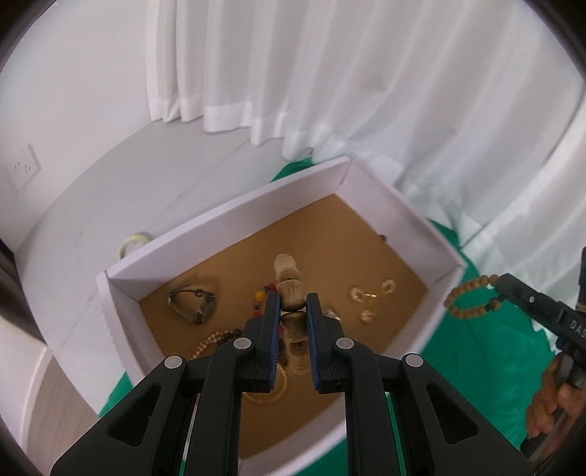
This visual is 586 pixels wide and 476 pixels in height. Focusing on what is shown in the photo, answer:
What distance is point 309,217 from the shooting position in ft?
1.431

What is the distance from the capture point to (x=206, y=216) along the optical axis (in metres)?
0.284

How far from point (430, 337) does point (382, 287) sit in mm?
141

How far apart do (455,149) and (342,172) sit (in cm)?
25.3

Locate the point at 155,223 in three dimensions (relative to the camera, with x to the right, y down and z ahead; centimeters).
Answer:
(-26.9, -3.7, 38.8)

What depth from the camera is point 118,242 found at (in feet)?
1.141

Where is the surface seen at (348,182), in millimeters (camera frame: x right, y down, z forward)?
(117, -124, 448)

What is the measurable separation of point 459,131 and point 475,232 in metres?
0.271

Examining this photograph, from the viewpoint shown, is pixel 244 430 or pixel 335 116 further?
pixel 335 116

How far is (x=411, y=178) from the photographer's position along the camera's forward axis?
430 mm

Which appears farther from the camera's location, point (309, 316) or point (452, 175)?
point (452, 175)

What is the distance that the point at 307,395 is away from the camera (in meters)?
0.264

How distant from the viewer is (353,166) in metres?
0.416

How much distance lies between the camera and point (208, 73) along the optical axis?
43.2 centimetres

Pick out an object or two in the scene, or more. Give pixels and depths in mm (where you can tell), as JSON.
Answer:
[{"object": "clear stone pendant", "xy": [192, 304]}, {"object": "white box", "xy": [227, 234], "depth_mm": 339}, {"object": "chunky wooden bead bracelet", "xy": [286, 266]}, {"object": "tape roll", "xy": [132, 240], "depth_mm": 354}, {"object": "small-bead bracelet", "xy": [471, 285]}]

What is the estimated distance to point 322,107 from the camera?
0.447 metres

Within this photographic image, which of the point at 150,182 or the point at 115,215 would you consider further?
the point at 150,182

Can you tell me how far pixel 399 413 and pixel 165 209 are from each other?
482 mm
